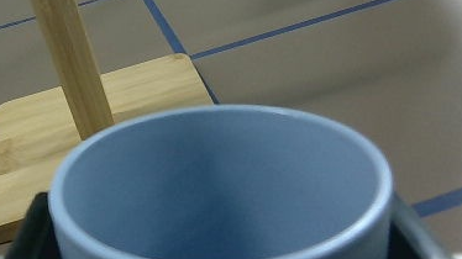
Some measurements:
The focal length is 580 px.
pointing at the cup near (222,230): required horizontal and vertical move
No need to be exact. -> 0 cm right and 1 cm down
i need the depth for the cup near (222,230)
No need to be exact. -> Approximately 17 cm
